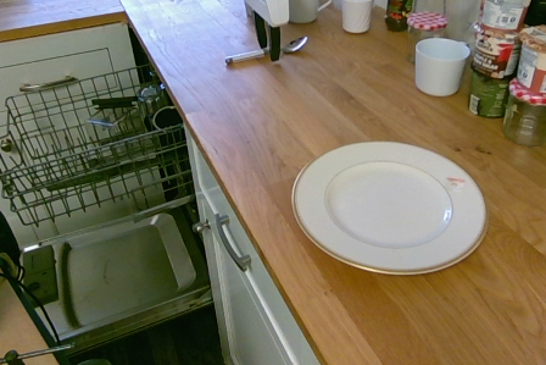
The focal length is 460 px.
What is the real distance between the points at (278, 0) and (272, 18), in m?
0.036
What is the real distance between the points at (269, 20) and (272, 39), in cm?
7.1
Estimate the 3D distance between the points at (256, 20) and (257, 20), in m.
0.003
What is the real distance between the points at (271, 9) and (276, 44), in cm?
10.4
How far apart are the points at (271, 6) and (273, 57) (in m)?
0.138
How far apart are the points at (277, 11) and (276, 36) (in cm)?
7.8
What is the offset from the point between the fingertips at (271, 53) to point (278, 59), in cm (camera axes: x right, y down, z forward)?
1.9, 1.9, -3.9
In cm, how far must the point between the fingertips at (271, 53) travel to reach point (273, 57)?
5.0
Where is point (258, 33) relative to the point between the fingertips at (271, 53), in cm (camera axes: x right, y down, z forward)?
-2.8, -4.5, 1.0
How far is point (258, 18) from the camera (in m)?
1.030
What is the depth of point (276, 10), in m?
0.886
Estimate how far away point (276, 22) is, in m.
0.897
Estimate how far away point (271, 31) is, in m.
0.945
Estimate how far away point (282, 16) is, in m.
0.896
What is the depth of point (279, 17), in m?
0.895
